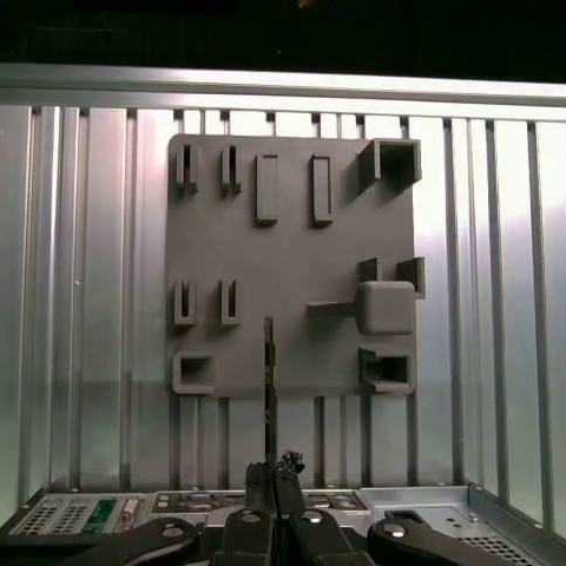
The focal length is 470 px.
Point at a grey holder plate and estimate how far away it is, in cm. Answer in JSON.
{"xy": [291, 230], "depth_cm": 39.0}
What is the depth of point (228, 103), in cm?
40.1
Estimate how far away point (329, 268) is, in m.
0.389
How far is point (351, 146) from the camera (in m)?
0.399
